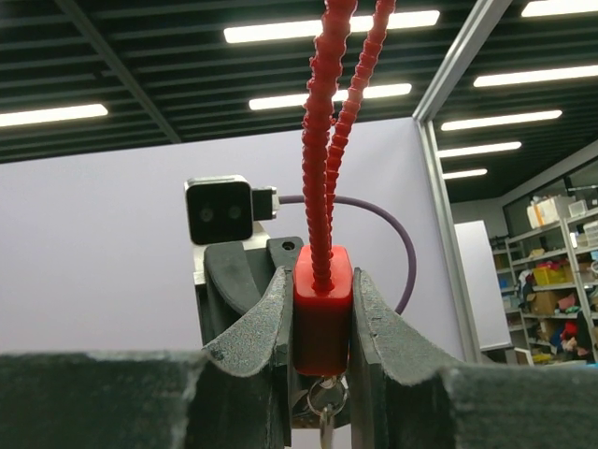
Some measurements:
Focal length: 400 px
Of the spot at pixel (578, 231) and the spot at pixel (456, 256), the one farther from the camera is the spot at pixel (578, 231).
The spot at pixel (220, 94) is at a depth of 277 cm.
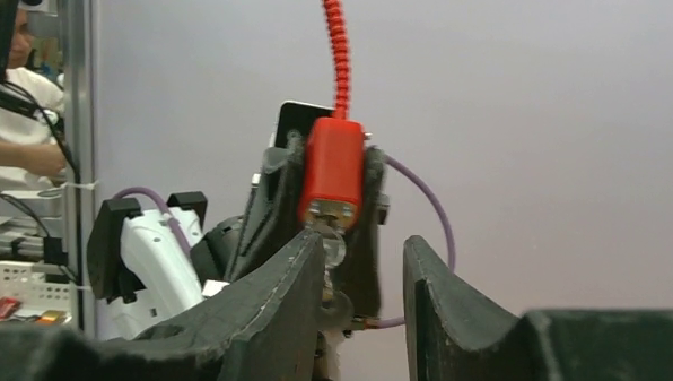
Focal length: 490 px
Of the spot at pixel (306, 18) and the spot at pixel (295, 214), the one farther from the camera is the spot at pixel (306, 18).
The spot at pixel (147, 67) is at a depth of 68 cm.
